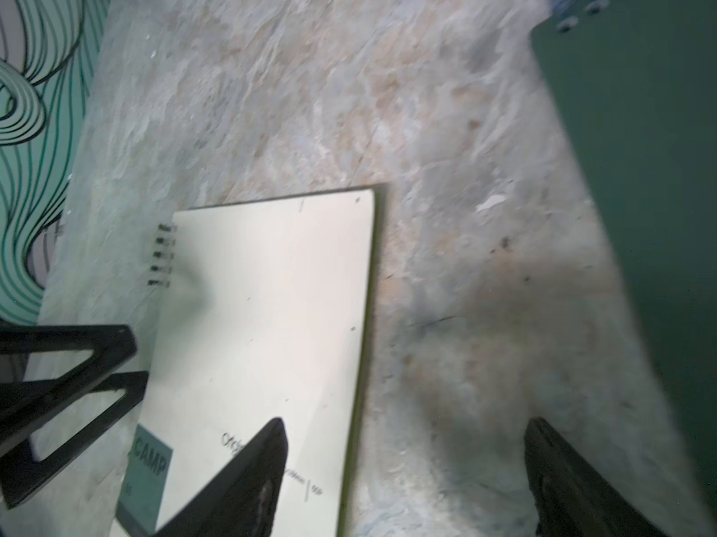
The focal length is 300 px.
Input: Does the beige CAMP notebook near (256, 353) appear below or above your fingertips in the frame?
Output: Above.
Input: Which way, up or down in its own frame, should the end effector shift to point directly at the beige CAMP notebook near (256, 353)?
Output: Down.
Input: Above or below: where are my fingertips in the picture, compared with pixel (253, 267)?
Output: Below.
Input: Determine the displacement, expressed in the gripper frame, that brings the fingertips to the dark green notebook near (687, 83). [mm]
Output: Right: 85 millimeters; up: 92 millimeters; forward: 42 millimeters.
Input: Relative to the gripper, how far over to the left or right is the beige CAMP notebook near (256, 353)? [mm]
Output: Left: 80 millimeters.
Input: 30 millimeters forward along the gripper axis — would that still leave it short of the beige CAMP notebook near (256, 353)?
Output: Yes.
